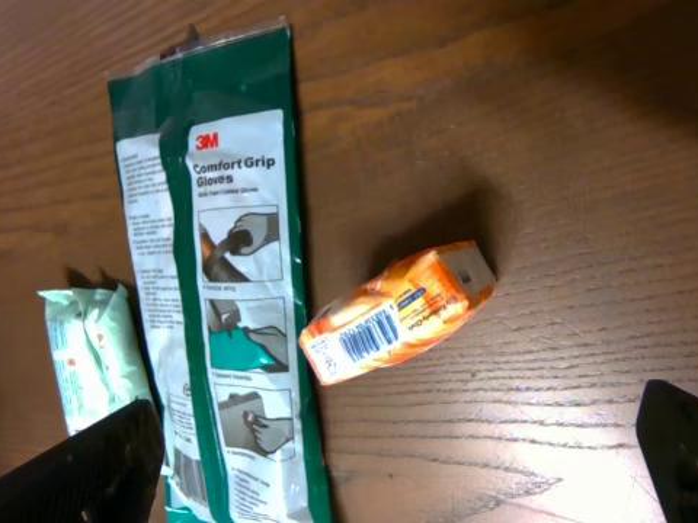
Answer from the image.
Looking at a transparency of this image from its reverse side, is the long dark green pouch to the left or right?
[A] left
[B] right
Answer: [B]
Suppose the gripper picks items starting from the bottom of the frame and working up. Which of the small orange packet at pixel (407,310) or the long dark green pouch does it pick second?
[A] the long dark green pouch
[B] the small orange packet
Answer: [A]
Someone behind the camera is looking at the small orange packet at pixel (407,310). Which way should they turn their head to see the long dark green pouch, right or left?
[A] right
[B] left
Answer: [B]
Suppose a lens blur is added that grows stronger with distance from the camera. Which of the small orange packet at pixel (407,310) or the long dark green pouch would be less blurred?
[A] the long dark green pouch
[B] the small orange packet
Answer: [B]
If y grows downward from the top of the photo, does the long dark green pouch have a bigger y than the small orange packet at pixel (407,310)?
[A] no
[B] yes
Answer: [A]
